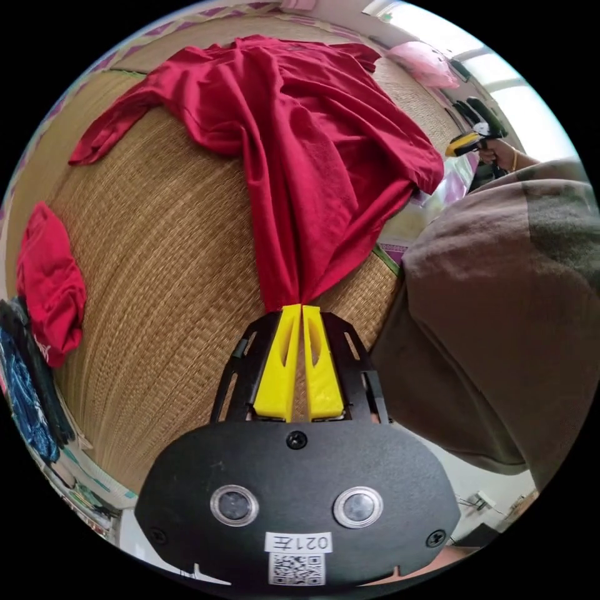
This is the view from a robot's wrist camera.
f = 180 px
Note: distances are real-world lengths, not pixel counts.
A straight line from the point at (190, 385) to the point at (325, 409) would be 22.7 cm long.
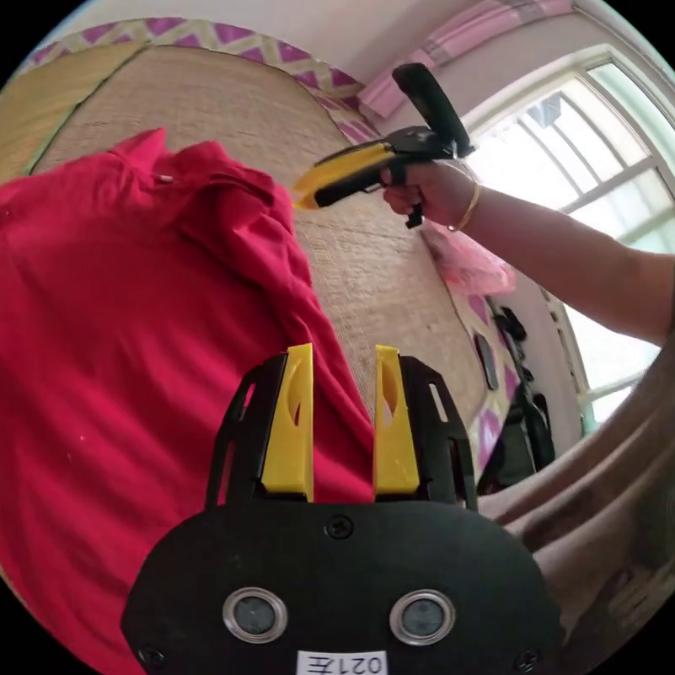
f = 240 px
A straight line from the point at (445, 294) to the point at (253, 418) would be 75.2 cm long.
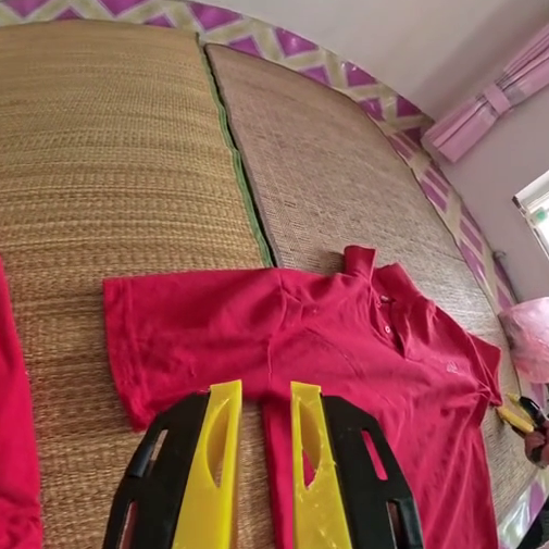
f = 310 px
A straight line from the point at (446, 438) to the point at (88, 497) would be 64.0 cm long.
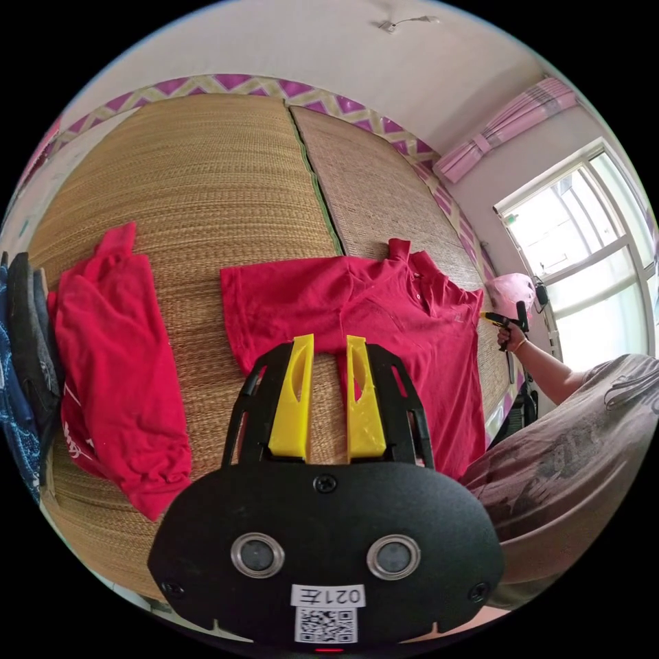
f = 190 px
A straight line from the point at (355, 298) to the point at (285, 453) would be 36.2 cm long.
